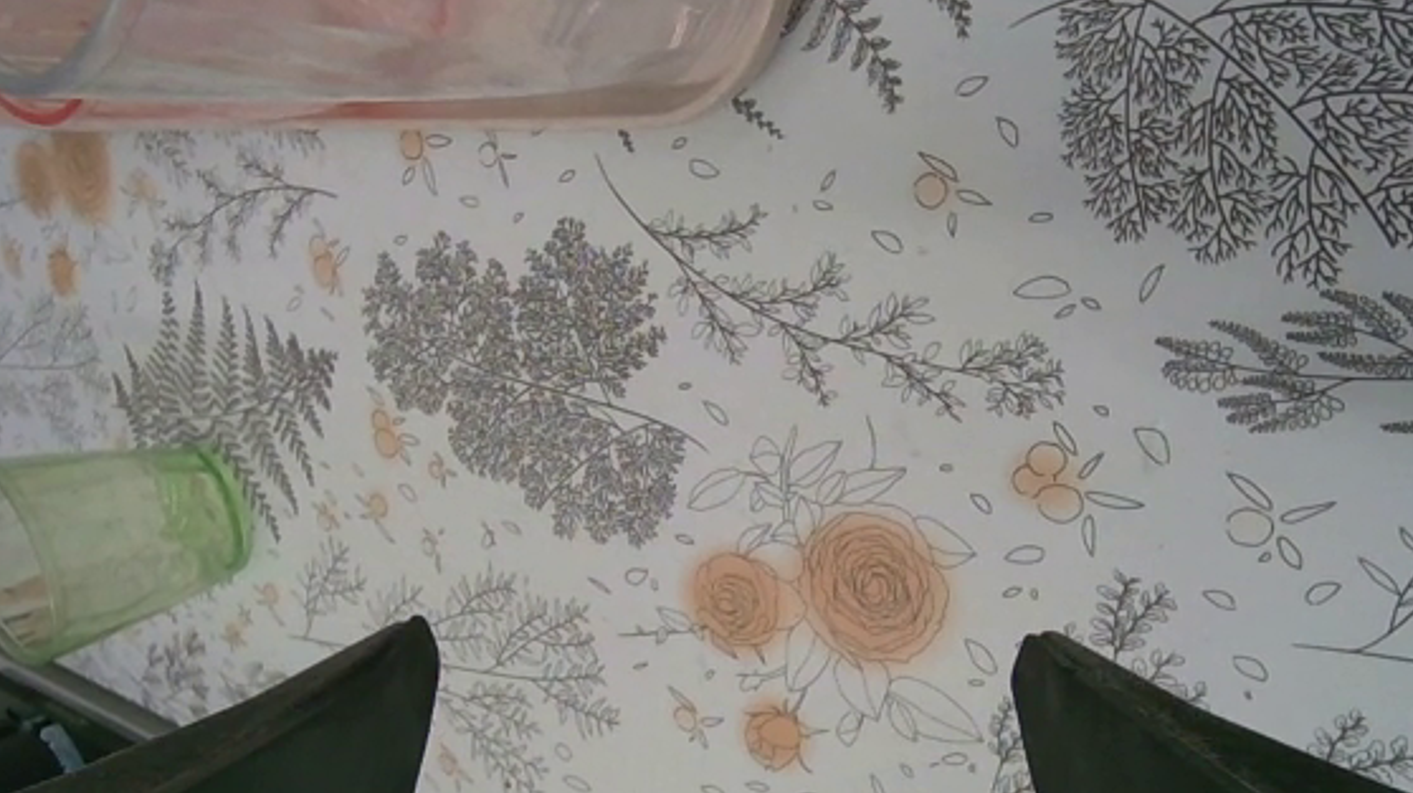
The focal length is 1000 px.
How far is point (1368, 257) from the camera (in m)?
0.17
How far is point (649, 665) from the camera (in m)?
0.29
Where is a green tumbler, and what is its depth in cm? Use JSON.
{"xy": [84, 543], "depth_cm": 33.1}
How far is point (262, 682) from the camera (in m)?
0.42
